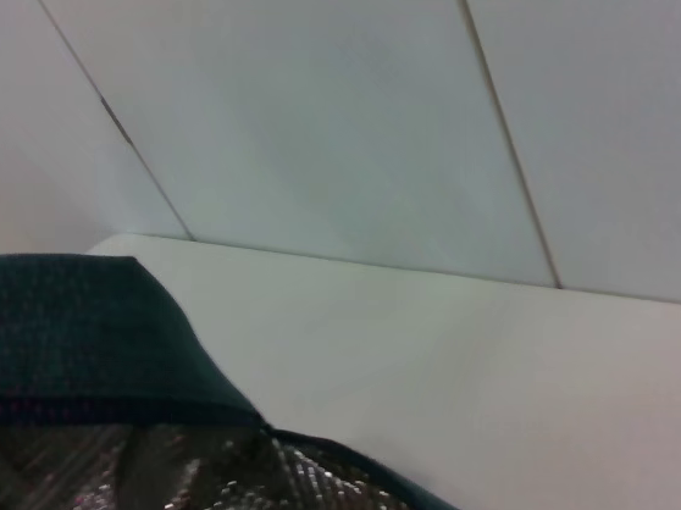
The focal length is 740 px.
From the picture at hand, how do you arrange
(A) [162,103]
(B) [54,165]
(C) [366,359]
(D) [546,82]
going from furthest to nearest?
(B) [54,165], (A) [162,103], (C) [366,359], (D) [546,82]

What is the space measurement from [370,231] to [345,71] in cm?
12.6

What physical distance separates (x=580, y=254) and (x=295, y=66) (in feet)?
0.663

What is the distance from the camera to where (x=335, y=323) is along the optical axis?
505 mm

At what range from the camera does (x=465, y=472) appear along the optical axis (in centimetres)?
36.3

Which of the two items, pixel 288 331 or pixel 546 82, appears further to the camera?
pixel 288 331

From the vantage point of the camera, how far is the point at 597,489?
327 millimetres

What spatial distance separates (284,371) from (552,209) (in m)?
0.199

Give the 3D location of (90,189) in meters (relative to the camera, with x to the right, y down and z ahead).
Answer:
(-0.255, -0.067, 0.757)

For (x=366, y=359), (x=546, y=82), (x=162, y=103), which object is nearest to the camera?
(x=546, y=82)

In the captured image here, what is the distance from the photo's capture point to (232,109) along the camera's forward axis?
52.2 centimetres

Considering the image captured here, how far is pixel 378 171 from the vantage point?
0.471 m

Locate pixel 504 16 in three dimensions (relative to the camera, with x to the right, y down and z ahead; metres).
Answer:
(0.077, -0.112, 0.348)

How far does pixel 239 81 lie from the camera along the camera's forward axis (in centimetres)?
49.6

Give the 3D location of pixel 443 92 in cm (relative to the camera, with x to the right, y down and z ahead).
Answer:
(5.6, -8.8, 39.9)

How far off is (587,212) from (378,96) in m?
0.133

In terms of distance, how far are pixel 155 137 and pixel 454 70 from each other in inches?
12.30

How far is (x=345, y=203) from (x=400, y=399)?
0.153 m

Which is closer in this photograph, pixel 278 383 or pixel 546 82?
pixel 546 82

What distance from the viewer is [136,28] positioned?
52.7cm

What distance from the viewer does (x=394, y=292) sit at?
50.5cm

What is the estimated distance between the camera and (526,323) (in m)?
0.430
